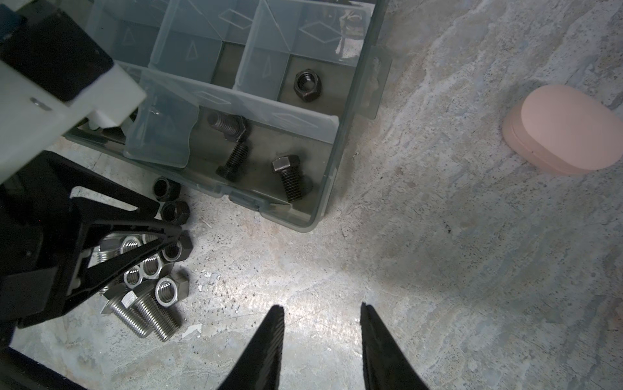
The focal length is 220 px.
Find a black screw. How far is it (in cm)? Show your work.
Pixel: (228, 172)
Edge pixels: (225, 178), (242, 142)
Size in the image = √((242 - 225)² + (178 - 142)²) = 40 px
Physical size ≈ 3.2 cm
Depth = focal length · physical size / size in the image = 220 · 3.2 / 40 = 17.6 cm
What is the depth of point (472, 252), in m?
0.159
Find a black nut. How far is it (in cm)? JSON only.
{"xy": [308, 85], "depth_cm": 19.1}
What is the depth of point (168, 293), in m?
0.198
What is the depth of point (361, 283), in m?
0.172
